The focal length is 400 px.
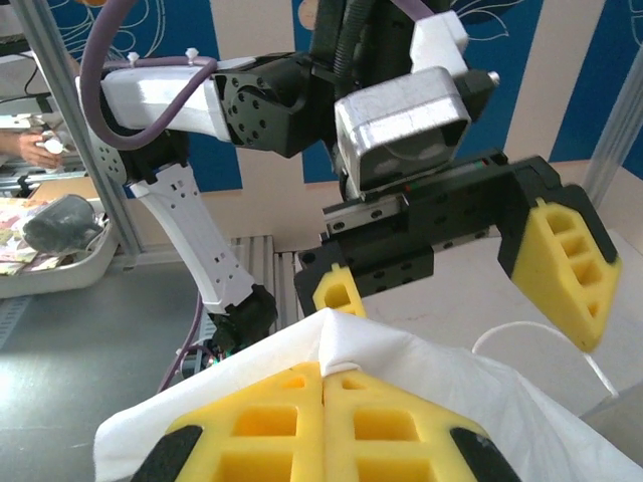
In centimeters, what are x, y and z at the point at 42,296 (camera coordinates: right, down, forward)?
(-53.9, 10.8, 76.1)

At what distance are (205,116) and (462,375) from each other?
28.4 centimetres

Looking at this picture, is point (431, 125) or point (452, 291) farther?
point (452, 291)

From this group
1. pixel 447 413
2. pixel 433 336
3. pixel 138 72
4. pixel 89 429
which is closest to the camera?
pixel 447 413

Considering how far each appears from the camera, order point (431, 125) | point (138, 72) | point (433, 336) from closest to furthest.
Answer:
1. point (431, 125)
2. point (138, 72)
3. point (433, 336)

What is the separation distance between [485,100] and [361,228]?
0.09 m

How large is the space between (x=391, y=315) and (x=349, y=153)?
58.0 cm

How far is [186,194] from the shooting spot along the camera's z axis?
474mm

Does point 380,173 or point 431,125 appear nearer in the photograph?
point 431,125

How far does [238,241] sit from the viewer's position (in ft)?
2.83

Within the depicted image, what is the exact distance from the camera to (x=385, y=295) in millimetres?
733

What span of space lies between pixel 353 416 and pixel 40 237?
0.86 meters

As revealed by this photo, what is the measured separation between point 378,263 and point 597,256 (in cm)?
10.0

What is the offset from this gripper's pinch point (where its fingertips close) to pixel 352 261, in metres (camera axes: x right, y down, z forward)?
(0.016, -0.023, 0.116)

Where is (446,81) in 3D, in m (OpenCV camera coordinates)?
(0.043, -0.054, 0.133)

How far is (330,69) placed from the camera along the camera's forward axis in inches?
9.33

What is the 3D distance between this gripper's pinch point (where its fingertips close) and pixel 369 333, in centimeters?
1.7

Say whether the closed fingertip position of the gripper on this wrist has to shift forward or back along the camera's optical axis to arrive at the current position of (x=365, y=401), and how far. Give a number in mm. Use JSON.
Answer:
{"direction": "back", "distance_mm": 22}

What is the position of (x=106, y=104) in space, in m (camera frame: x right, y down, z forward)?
(-0.213, -0.136, 0.392)

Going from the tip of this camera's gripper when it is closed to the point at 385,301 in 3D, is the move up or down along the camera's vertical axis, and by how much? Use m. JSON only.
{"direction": "down", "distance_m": 0.077}

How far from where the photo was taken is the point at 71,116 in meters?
0.66

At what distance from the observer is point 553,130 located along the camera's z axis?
78.9cm

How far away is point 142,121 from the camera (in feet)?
1.26

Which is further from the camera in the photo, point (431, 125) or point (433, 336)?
point (433, 336)

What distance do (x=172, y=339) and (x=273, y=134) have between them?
519 mm

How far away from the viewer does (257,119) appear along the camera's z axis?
0.27 meters

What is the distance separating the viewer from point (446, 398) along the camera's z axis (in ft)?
0.34
